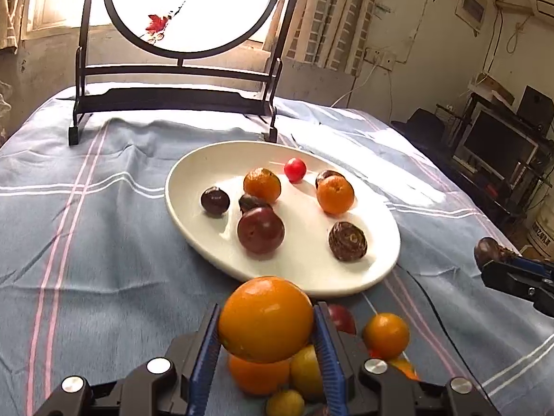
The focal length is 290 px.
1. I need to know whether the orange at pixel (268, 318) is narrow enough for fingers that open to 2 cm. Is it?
Nope.
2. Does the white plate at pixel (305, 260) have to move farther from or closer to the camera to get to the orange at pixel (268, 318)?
Closer.
